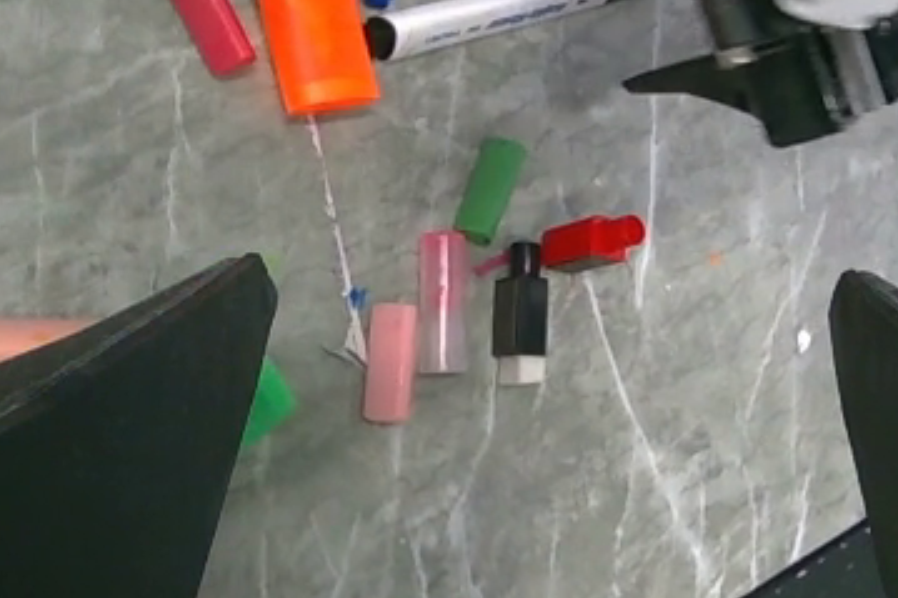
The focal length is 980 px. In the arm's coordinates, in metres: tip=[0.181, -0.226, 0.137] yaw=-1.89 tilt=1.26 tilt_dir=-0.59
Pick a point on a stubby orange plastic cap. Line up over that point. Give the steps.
Stubby orange plastic cap: pixel (308, 16)
Going straight down, the gripper lands at: (243, 345)
Offset right in the image: about 0.001 m
Offset up in the image: about 0.083 m
Image right, in the arm's axes = (cos(yaw), sin(yaw)) = (cos(-1.89), sin(-1.89)) = (-0.314, -0.949)
Image up, in the arm's axes = (-sin(yaw), cos(yaw)) = (0.949, -0.314)
Move = offset right * image right + offset up * image up = 0.001 * (-0.314, -0.949) + 0.083 * (0.949, -0.314) = (0.078, -0.027) m
Target = tip + move = (0.181, -0.226) + (0.078, -0.027) = (0.259, -0.253) m
Length of the move = sqrt(0.078^2 + (-0.027)^2) = 0.083 m
Already lined up (within 0.02 m)? 0.083 >= 0.02, so no
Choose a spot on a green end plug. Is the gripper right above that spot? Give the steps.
Green end plug: pixel (499, 166)
Going straight down, the gripper lands at: (243, 345)
Offset right in the image: about 0.065 m
Offset up in the image: about 0.056 m
Image right, in the arm's axes = (cos(yaw), sin(yaw)) = (cos(-1.89), sin(-1.89)) = (-0.314, -0.949)
Image up, in the arm's axes = (-sin(yaw), cos(yaw)) = (0.949, -0.314)
Move = offset right * image right + offset up * image up = 0.065 * (-0.314, -0.949) + 0.056 * (0.949, -0.314) = (0.033, -0.079) m
Target = tip + move = (0.181, -0.226) + (0.033, -0.079) = (0.214, -0.305) m
Length of the move = sqrt(0.033^2 + (-0.079)^2) = 0.086 m
Lined up (within 0.02 m)? 0.086 >= 0.02, so no
